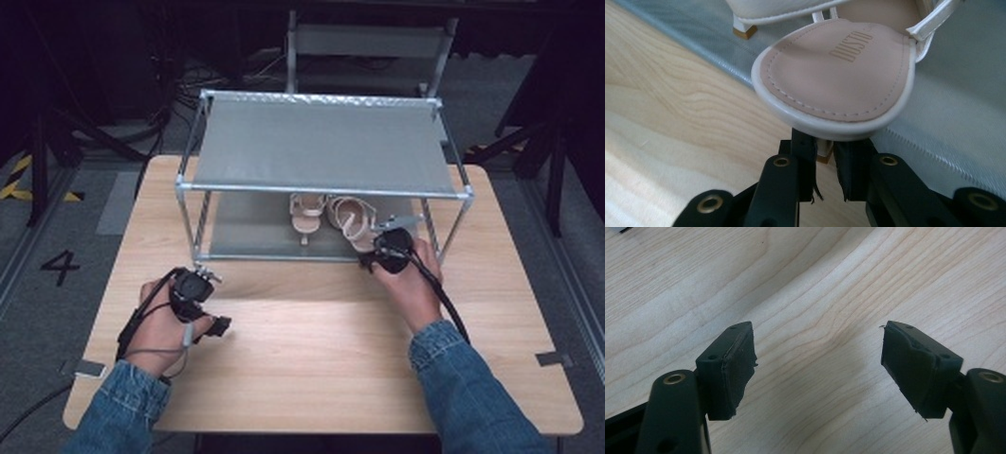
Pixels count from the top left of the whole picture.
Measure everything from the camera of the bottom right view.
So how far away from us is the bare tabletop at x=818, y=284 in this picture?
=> About 12.4 centimeters
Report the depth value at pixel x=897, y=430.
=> About 11.6 centimeters
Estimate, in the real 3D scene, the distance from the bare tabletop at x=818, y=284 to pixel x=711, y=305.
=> About 6.5 centimeters
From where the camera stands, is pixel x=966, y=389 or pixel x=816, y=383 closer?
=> Pixel x=966, y=389
